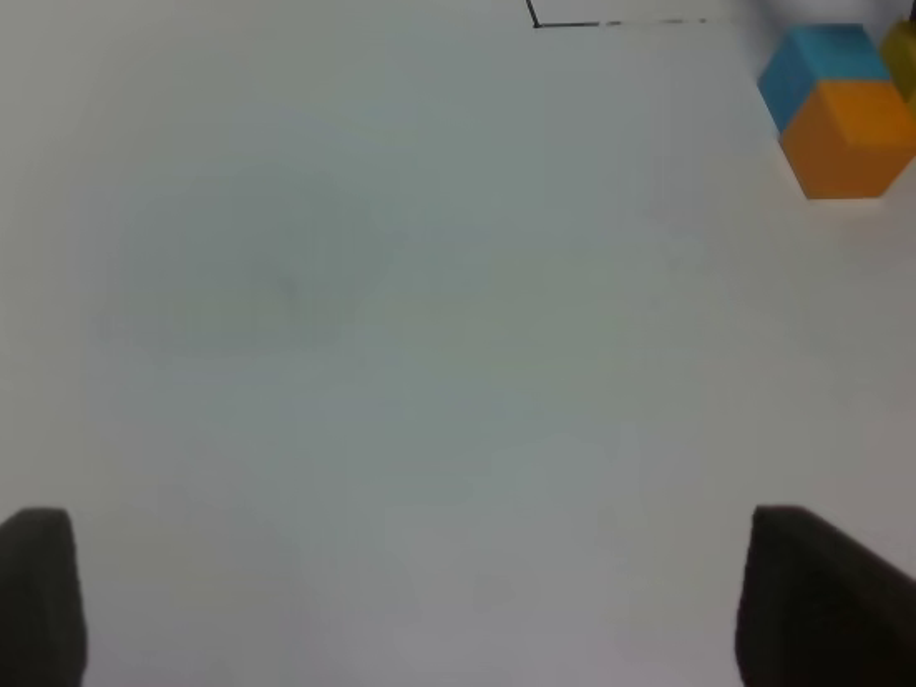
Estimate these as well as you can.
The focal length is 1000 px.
> How far away is the blue block at (x=813, y=55) from the hand's fingertips?
A: 5.5 inches B: 9.6 inches C: 16.6 inches
C
> how far to the orange block at (x=847, y=143) from the fingertips
A: 15.4 inches B: 7.3 inches
A
